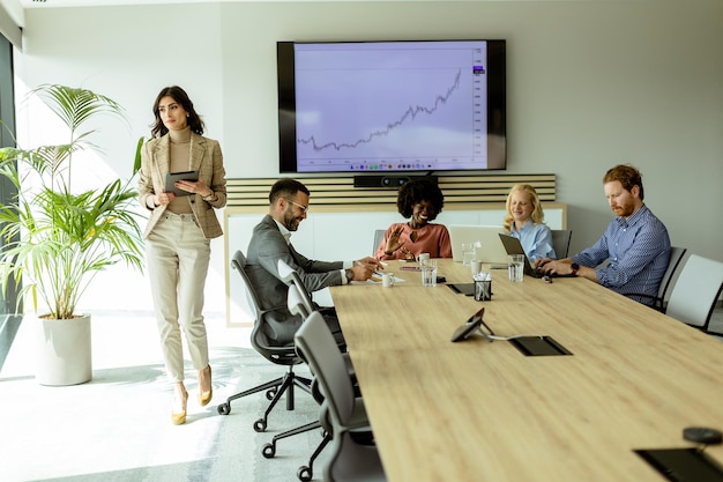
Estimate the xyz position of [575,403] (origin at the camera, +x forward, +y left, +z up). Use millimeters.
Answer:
(2279, -586, -445)

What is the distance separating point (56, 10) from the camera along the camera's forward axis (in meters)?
7.70

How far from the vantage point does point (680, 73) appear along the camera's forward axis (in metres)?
7.79

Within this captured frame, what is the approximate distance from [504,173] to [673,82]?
1.81m

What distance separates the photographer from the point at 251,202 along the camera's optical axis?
300 inches

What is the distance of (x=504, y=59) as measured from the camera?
7527 millimetres

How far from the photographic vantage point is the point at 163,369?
596 centimetres

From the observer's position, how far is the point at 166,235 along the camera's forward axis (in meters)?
4.73

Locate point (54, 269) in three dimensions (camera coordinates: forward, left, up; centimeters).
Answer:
(543, 200, -19)

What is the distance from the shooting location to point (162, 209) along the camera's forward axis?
4.68 metres

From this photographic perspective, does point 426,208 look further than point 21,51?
No

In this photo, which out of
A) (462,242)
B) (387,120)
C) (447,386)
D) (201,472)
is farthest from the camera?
(387,120)

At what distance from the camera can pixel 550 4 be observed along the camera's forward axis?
7637mm

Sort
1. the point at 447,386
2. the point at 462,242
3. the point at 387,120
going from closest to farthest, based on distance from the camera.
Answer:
the point at 447,386
the point at 462,242
the point at 387,120

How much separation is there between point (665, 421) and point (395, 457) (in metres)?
0.73

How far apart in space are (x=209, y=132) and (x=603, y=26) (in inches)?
150

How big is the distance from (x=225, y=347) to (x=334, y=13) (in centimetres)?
314

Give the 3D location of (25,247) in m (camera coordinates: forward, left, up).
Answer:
(5.20, 2.09, -0.04)

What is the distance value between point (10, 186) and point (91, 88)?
124 cm

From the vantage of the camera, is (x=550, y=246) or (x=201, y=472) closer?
(x=201, y=472)

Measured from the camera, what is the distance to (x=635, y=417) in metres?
2.15

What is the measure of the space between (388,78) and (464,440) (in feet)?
19.2
